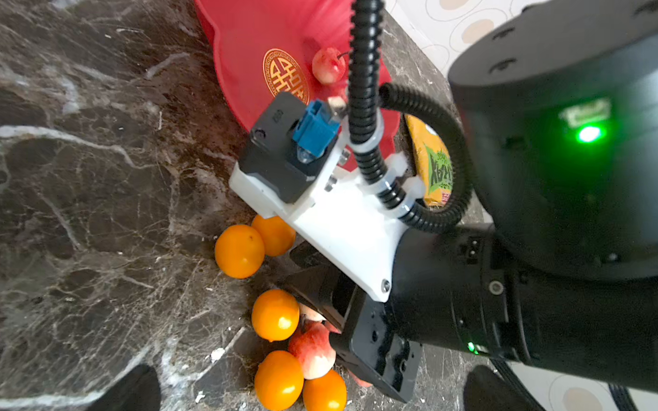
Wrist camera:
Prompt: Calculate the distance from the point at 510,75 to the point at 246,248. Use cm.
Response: They're about 16.0 centimeters apart.

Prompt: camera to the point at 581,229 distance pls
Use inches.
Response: It's roughly 3.4 inches from the lens.

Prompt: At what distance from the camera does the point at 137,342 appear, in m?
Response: Roughly 0.164 meters from the viewpoint.

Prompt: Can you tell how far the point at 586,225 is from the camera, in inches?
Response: The depth is 3.4 inches.

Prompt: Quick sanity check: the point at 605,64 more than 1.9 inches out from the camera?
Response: Yes.

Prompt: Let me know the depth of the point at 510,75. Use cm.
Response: The point at 510,75 sits about 7.9 centimeters away.

